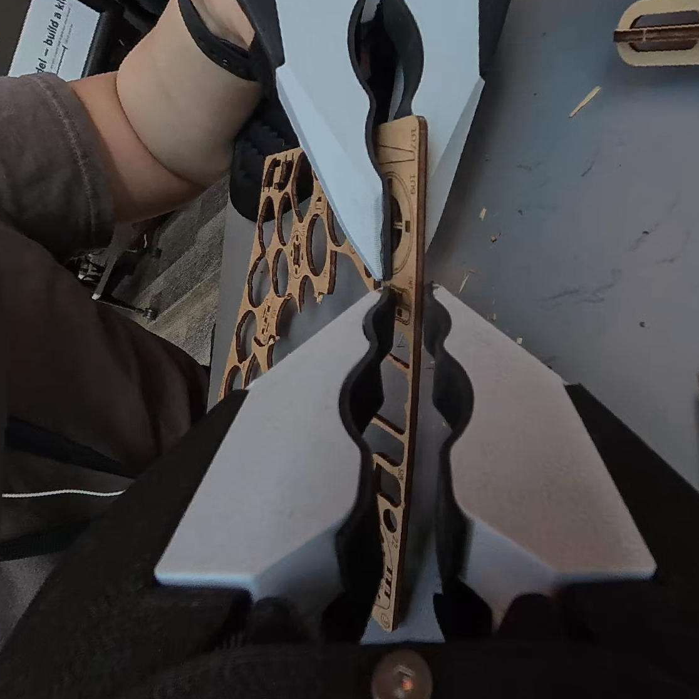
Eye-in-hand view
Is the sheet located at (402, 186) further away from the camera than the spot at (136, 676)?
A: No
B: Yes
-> B
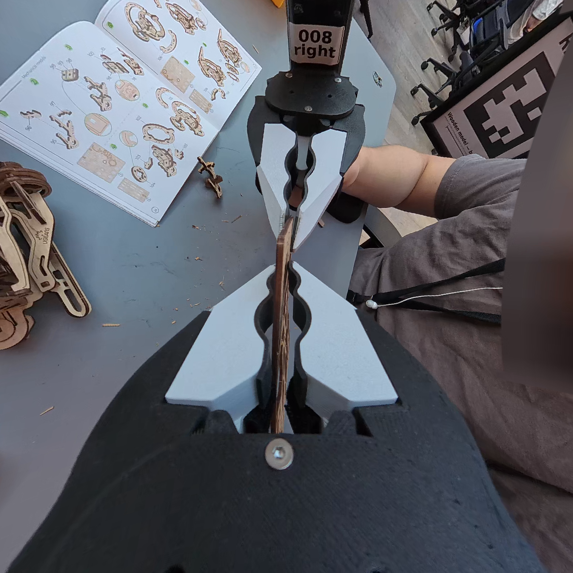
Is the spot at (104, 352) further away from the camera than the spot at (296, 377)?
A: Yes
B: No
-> A
